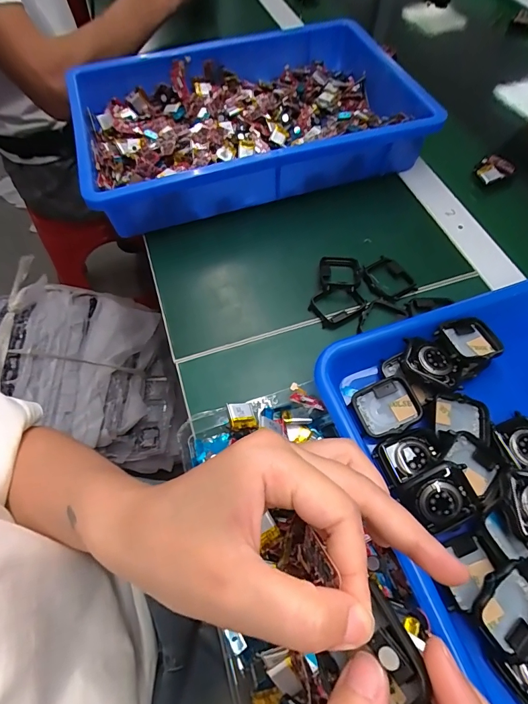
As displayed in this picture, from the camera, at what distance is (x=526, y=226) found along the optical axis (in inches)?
49.52

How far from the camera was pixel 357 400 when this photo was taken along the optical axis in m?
0.274

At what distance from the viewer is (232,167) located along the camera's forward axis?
34.2 centimetres

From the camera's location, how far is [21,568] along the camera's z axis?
0.643 ft

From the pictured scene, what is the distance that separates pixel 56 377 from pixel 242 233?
1.574 feet

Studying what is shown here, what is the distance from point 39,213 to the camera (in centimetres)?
90.5

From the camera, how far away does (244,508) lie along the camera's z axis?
141mm

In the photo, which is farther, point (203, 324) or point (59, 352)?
point (59, 352)

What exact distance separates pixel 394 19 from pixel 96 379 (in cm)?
124.1

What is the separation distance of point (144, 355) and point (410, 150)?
67.7 cm

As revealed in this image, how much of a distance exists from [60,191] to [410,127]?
0.762 m

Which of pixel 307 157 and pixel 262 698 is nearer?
pixel 262 698

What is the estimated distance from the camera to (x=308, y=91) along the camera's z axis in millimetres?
459

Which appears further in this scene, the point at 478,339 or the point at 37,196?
the point at 37,196

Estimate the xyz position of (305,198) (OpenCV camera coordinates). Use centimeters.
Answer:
(4.6, -16.9, 41.3)

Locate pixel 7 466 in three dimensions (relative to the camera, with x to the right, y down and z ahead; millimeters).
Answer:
(-173, 77, 253)

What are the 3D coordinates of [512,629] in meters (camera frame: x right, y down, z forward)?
(0.134, 0.150, 0.203)

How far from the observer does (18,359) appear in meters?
0.656

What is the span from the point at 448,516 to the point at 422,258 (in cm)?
26.0

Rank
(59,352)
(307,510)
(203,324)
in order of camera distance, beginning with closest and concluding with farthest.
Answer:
1. (307,510)
2. (203,324)
3. (59,352)

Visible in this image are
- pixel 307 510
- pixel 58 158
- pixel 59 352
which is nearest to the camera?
pixel 307 510

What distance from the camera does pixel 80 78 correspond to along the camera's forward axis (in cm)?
47.2

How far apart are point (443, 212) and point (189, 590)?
0.409 metres
